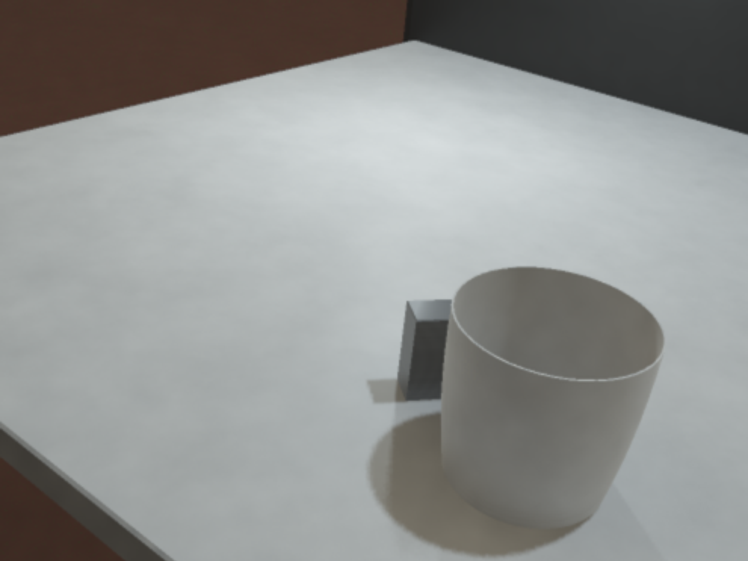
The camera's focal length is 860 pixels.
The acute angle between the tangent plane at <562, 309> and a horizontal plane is 88 deg.
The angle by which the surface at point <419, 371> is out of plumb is 0 deg.
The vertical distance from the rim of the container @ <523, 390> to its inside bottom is 100 millimetres.
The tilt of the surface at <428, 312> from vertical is 89 deg.
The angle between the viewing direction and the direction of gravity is 61 deg.
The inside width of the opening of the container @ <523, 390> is 114 millimetres.
